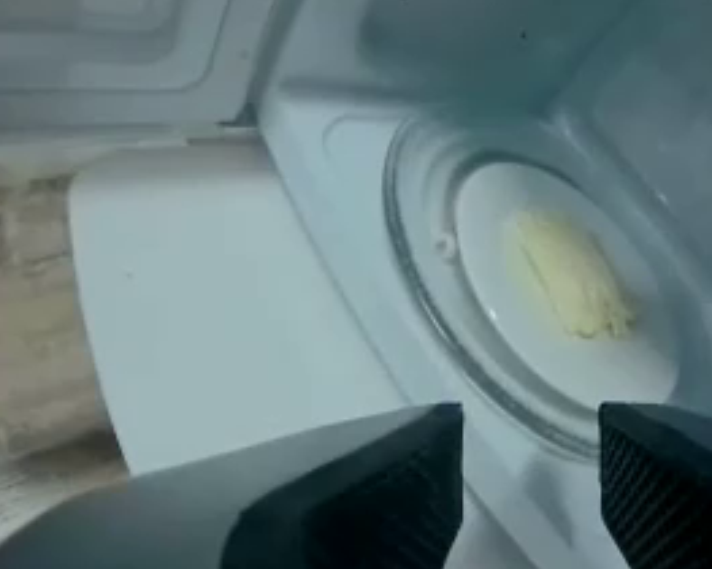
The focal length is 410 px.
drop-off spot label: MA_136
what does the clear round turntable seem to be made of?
glass, by the look of it

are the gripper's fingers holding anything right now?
no, there's nothing between them.

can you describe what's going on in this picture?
a gripper with two dark, ridged fingers is reaching toward what looks like the inside of an open microwave. a pale yellow item sits on a white oval-looking plate on top of a clear round turntable. a white surface and a patch of brownish, wood-like surface show on the left.

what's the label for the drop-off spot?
MA_136

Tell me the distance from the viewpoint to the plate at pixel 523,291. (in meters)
0.174 m.

